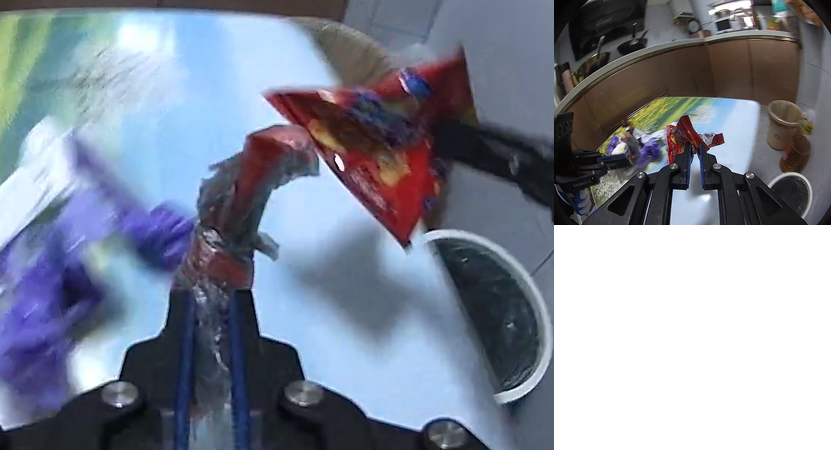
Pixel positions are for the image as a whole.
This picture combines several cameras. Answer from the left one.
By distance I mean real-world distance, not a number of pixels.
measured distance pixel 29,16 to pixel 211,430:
16.8 in
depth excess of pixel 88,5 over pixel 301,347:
30.3 in
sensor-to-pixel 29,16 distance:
14.8 in
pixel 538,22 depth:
23.5 in
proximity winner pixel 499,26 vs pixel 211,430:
pixel 211,430
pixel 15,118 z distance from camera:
11.3 in
